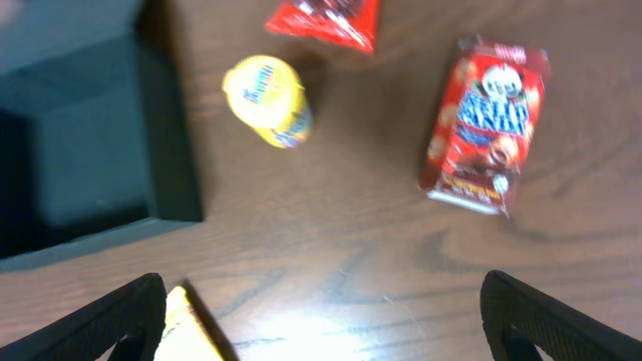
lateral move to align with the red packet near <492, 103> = 14.5 centimetres to the right
